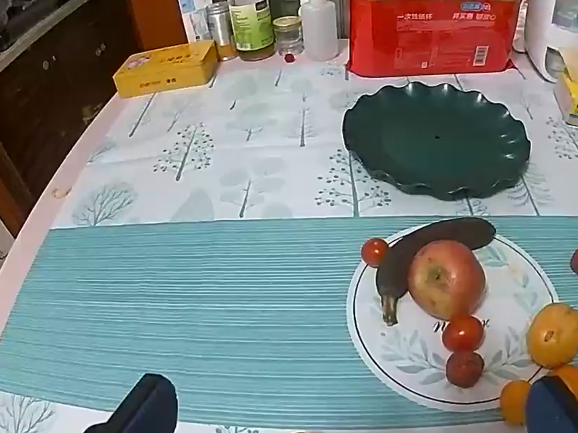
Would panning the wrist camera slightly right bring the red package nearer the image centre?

yes

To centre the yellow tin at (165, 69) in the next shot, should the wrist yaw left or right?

left

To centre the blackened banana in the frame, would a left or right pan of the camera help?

right

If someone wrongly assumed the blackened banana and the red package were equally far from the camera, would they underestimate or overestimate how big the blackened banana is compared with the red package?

overestimate

